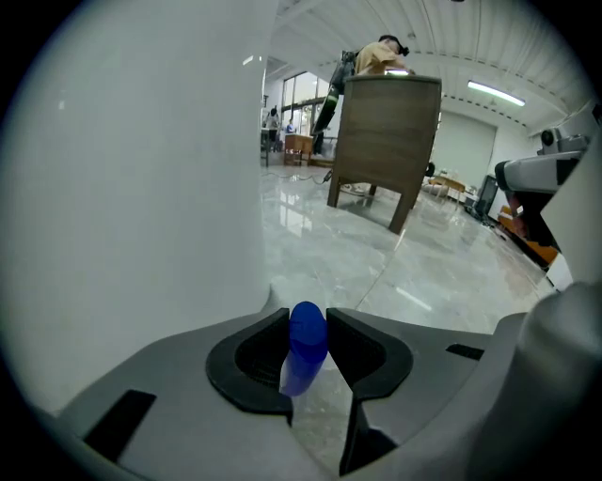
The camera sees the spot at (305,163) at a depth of 3704 millimeters.
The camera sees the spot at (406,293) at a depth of 350 millimeters.
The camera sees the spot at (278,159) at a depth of 3193 millimeters.
